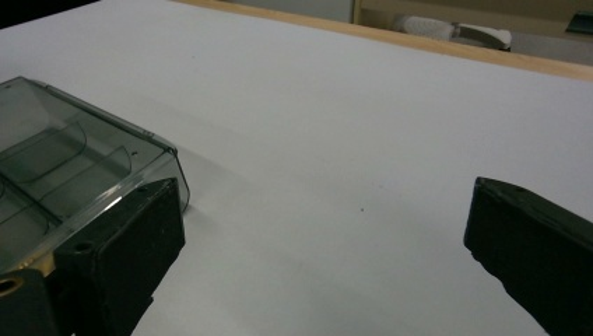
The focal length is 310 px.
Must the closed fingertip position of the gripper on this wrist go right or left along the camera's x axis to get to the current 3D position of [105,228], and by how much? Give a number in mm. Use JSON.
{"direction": "left", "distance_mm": 49}

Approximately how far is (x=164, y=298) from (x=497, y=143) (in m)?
0.254

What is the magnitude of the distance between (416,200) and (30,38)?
0.570 meters

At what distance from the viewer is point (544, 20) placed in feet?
3.586

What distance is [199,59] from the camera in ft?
1.205

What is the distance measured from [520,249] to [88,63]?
0.456 meters

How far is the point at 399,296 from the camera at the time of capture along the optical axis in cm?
15.4

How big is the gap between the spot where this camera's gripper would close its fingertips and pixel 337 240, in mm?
77

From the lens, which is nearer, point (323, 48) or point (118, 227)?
point (118, 227)

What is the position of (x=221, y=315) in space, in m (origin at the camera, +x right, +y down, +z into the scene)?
(-0.037, 0.074, 0.150)

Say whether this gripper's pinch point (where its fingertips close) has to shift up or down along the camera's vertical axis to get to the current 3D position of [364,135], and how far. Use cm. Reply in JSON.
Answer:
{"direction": "up", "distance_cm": 3.3}

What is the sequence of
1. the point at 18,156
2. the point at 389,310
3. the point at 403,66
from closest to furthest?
1. the point at 389,310
2. the point at 18,156
3. the point at 403,66

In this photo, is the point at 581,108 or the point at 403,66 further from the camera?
the point at 403,66

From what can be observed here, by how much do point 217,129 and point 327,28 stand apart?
30.6 centimetres

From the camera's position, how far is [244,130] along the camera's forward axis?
260mm

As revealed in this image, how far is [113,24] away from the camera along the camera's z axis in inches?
18.72

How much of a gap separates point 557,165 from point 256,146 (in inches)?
8.70

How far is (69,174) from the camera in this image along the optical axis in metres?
0.227

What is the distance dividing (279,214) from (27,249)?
151 mm

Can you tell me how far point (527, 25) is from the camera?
3.693 ft

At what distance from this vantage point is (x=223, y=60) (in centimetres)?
36.2

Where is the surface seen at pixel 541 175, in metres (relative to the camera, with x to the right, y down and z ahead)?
(0.171, 0.006, 0.210)

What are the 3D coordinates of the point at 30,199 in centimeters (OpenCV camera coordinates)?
(-18.3, 2.2, 20.8)

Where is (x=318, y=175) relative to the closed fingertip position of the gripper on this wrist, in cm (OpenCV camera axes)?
(0.7, -0.1, 10.6)

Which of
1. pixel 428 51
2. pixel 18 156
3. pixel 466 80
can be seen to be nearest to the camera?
pixel 18 156

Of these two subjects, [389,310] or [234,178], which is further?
[234,178]

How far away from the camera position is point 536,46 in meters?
1.648
